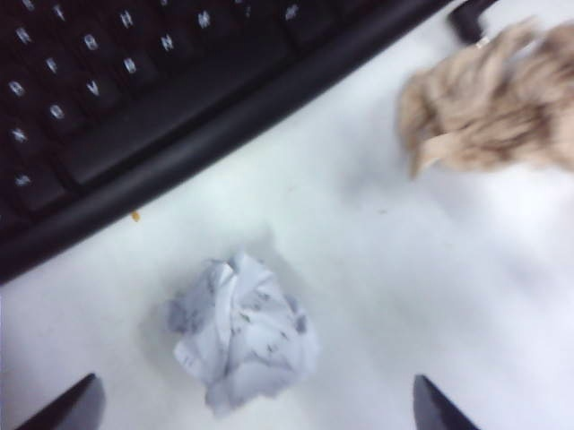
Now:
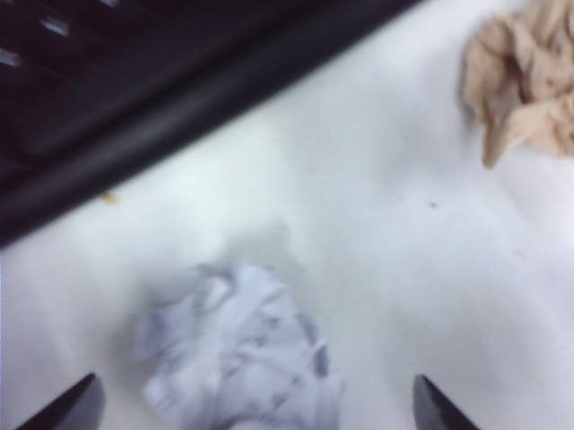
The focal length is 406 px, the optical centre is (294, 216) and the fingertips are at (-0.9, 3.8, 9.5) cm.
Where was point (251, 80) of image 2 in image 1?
[243, 123]
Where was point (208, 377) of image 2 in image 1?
[222, 334]
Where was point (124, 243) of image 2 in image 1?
[147, 249]
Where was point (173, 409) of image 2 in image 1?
[196, 362]
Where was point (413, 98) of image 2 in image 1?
[362, 134]
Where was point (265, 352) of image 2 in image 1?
[262, 316]
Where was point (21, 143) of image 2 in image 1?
[69, 175]
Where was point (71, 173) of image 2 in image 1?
[106, 197]
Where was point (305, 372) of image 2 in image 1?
[290, 329]
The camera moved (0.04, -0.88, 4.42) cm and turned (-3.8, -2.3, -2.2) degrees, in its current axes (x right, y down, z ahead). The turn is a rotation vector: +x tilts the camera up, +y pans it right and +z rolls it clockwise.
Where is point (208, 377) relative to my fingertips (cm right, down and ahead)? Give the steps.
Match in image 1: (222, 334)
Lens distortion: small
With the camera's turn undone = (222, 334) rotated by (3.8, 2.3, 2.2) degrees = (236, 302)
Disparity in y = 302 − 377 = -75 px
Pixels from centre = 302 − 216 = 86 px
Depth = (focal length × move down − pixels from centre × move ahead) / disparity = (406 × (-0.88) − 86 × 4.42) / (-75) = (-357.28 − 380.12) / (-75) = -737.4 / (-75) = 9.8 cm
Right of the camera = (x − centre x) × depth / focal length = (208 − 294) × 9.8 / 406 = -2.1 cm
Down from the camera = (y − centre y) × depth / focal length = (377 − 216) × 9.8 / 406 = 3.9 cm
From the fingertips = (right, down, depth) − fingertips = (-2.1, 3.9, 9.8) − (-0.9, 3.8, 9.5) = (-1.2, 0.1, 0.3) cm
Would closing now pinch that exact spot? yes
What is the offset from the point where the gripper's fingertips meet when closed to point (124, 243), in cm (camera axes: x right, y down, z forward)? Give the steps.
Match in image 1: (147, 249)
Lens distortion: small
With the camera's turn undone = (147, 249) rotated by (3.8, 2.3, 2.2) degrees = (165, 216)
Disparity in x = 165 − 124 = 41 px
Pixels from centre = 165 − 294 = -129 px
Depth = (focal length × move right − pixels from centre × move ahead) / disparity = (406 × 0.04 − (-129) × 4.42) / 41 = (16.24 − (-570.18)) / 41 = 586.42 / 41 = 14.3 cm
Right of the camera = (x − centre x) × depth / focal length = (124 − 294) × 14.3 / 406 = -6.0 cm
Down from the camera = (y − centre y) × depth / focal length = (243 − 216) × 14.3 / 406 = 1.0 cm
From the fingertips = (right, down, depth) − fingertips = (-6.0, 1.0, 14.3) − (-0.9, 3.8, 9.5) = (-5.1, -2.8, 4.8) cm
Would closing now pinch that exact spot? no
